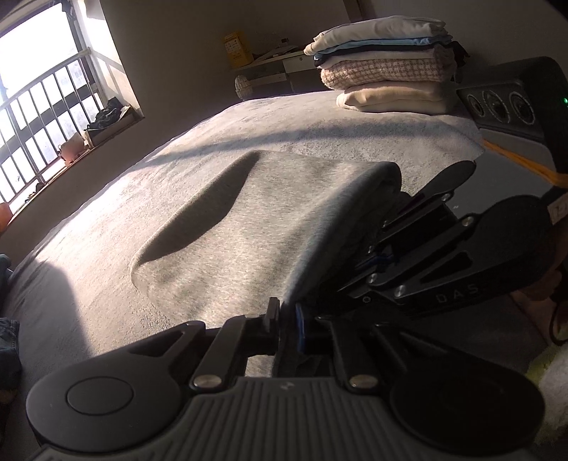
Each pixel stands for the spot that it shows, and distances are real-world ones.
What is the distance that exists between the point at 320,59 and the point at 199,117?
1382mm

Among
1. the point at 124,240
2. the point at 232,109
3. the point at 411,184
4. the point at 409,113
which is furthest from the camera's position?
the point at 232,109

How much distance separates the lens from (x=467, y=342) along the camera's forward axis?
0.162m

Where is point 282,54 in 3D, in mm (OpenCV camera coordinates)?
(-29, -1202, 1375)

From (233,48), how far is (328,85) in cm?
140.8

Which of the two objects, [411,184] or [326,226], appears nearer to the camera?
[326,226]

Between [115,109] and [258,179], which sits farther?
[115,109]

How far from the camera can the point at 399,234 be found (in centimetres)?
16.0

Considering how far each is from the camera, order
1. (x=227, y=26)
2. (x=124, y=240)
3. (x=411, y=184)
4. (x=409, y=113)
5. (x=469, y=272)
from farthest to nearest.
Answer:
(x=227, y=26), (x=409, y=113), (x=124, y=240), (x=411, y=184), (x=469, y=272)

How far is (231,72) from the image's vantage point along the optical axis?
63.70 inches

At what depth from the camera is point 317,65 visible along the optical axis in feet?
1.728

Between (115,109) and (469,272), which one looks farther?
(115,109)

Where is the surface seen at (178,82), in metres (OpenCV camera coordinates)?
(-0.724, -1.070, 1.427)

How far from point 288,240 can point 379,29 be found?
456mm

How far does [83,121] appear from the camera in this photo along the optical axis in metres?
1.568

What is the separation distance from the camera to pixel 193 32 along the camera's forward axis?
131.7 centimetres

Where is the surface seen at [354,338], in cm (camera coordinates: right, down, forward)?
(2.3, 3.3, 8.5)

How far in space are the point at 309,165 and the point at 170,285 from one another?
0.202 metres

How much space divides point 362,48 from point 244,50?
1458 mm

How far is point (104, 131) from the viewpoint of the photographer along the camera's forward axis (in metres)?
1.318

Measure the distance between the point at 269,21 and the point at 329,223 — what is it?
2.203 m

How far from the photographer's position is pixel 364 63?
1.489ft

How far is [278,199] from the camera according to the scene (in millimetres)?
271
